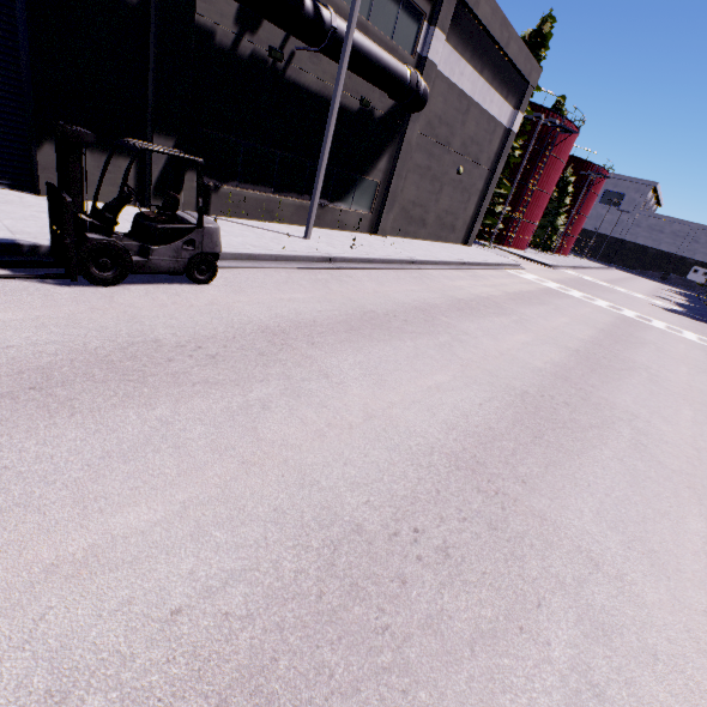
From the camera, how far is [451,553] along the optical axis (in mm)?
3357

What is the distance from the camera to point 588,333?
1328cm

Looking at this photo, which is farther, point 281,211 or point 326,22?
point 281,211

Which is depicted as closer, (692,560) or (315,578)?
(315,578)

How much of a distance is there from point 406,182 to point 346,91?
6027 millimetres

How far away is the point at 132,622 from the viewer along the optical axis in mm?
2269

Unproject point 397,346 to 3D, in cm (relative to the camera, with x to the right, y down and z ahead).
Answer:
(84, -12, 742)

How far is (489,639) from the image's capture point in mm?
2755

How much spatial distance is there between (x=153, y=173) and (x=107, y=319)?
7214 mm

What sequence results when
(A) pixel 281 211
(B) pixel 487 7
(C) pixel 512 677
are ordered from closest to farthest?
1. (C) pixel 512 677
2. (A) pixel 281 211
3. (B) pixel 487 7

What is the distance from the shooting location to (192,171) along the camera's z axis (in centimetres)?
1165

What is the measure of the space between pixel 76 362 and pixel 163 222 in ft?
11.4

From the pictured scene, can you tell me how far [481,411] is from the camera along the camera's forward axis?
5.93 metres

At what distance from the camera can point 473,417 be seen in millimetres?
5695

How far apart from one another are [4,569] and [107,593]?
639 millimetres

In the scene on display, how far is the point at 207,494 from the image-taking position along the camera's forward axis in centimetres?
323

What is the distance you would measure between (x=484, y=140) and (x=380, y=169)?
383 inches

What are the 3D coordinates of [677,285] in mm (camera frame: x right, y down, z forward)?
(61333, -12734, 73024)

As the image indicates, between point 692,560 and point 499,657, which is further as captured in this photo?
point 692,560

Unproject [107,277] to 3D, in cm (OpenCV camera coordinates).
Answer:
(-403, -124, 629)

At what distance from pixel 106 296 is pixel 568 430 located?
7.65 m

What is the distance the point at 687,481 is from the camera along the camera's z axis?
5.69m

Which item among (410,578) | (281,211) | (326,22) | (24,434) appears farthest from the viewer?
(281,211)
